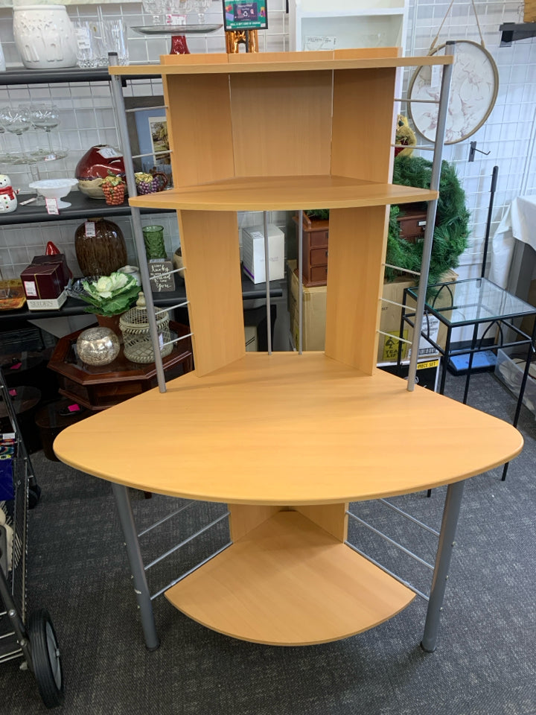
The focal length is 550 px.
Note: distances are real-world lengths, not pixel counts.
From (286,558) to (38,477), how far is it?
51.4 inches

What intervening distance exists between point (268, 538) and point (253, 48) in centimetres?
148

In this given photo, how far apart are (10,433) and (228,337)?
1.13 meters

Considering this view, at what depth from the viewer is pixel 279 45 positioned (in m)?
2.51

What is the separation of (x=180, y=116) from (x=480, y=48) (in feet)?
5.99

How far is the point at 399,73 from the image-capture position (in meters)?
1.43

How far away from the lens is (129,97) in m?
2.41

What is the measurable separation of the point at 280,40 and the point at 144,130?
2.47ft

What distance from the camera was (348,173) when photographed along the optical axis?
4.92 ft

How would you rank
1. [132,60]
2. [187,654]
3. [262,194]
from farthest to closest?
[132,60] > [187,654] > [262,194]

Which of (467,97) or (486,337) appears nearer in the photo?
(467,97)

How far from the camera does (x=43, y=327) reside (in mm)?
2863

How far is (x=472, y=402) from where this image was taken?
113 inches

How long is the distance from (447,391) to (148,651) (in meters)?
1.95

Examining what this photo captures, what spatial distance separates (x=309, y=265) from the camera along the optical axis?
2580mm

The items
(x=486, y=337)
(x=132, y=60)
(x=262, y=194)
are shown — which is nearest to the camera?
(x=262, y=194)

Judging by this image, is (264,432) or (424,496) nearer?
(264,432)

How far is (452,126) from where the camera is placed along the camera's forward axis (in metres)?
2.67

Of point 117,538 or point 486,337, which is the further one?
point 486,337

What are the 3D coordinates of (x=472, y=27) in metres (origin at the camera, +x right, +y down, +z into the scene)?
(0.97, -1.56, 2.61)

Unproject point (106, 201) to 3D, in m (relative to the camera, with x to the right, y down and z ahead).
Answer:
(-0.68, -0.66, 2.32)

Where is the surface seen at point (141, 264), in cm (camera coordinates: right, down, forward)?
(-33, -24, 143)

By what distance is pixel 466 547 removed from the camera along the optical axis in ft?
6.68
